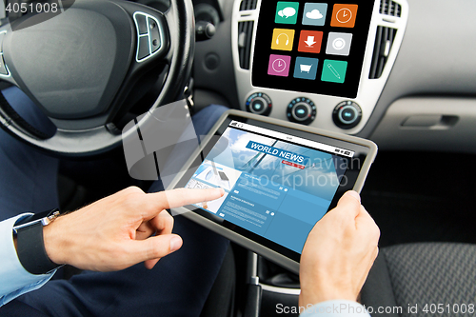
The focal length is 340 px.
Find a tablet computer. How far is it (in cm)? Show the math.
Pixel: (271, 181)
Edge pixels: (168, 188), (368, 168)
Span in pixels = sqrt((368 - 168)**2 + (188 - 168)**2) = 201 px
Actual span ~ 22.6 cm
Depth = focal length * actual span / span in pixels = 340 * 22.6 / 201 = 38.2 cm
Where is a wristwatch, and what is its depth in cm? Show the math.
Pixel: (34, 242)
Edge pixels: (34, 214), (34, 273)
Span in pixels = 273 - 214 = 59 px
Actual span ~ 5.7 cm
Depth = focal length * actual span / span in pixels = 340 * 5.7 / 59 = 32.8 cm
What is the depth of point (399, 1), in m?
0.445
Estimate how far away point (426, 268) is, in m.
0.388
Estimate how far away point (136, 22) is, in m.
0.420
